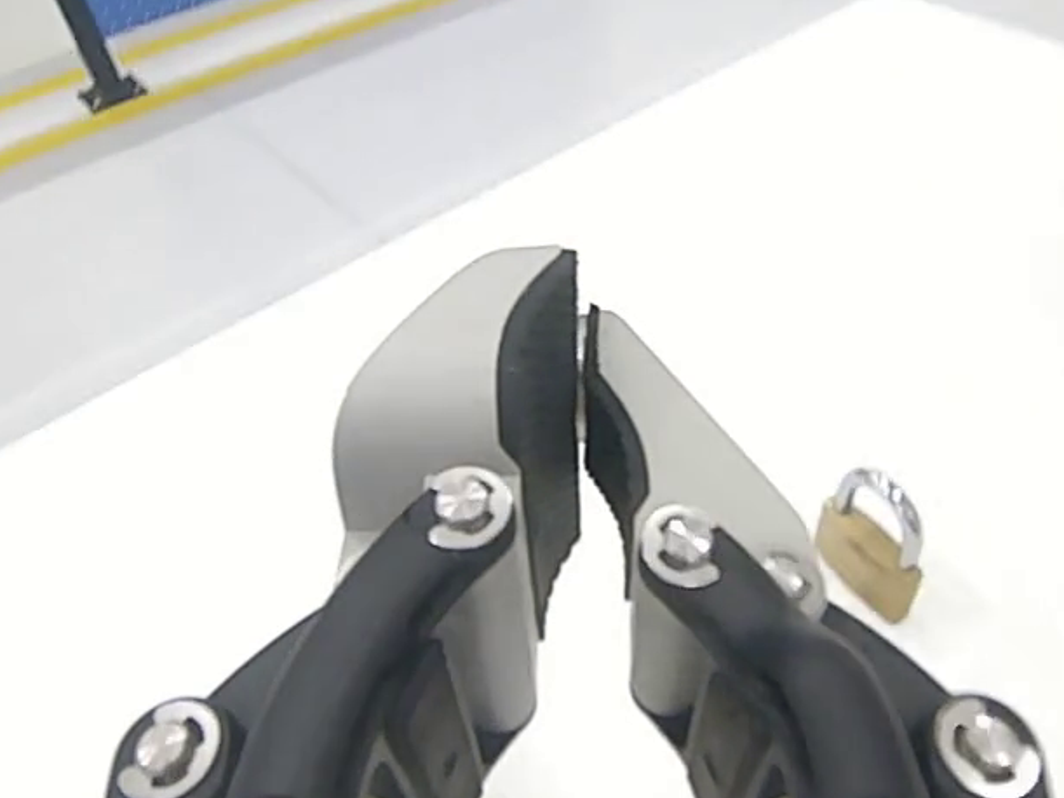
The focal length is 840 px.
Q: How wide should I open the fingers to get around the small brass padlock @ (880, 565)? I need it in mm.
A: Maybe 43 mm.
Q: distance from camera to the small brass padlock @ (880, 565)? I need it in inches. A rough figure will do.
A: The small brass padlock @ (880, 565) sits about 12 in away.
